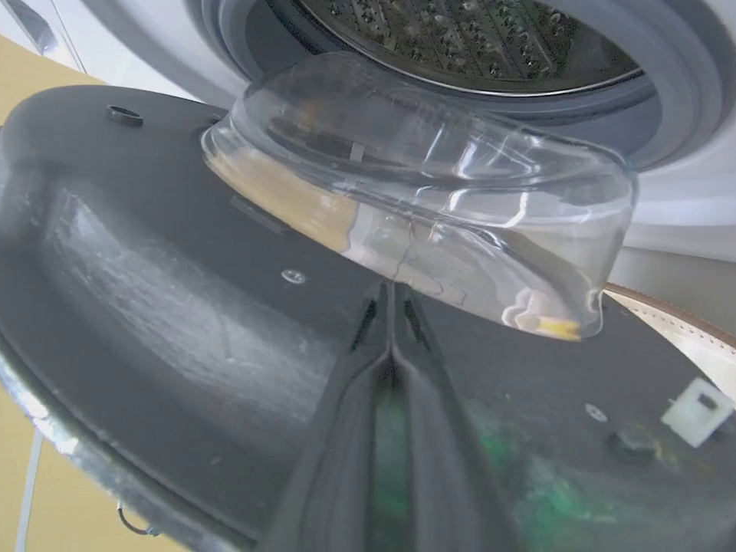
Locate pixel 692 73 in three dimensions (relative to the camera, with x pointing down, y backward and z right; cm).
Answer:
(-9.2, -15.9, 14.7)

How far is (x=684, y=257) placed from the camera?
49.4 cm

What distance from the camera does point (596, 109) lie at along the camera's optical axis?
0.298m

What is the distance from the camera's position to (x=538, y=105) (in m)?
0.339

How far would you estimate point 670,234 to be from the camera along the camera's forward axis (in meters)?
0.407

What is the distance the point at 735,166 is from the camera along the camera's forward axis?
0.740ft

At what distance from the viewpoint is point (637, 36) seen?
0.144 meters

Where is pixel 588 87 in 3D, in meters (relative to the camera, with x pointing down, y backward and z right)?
(-0.158, -0.303, 0.184)

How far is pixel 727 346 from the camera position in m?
0.351

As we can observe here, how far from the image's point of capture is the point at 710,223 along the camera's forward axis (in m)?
0.324

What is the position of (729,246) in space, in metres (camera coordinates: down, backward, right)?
(-0.032, -0.383, 0.392)

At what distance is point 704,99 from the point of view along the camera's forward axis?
17.4 cm
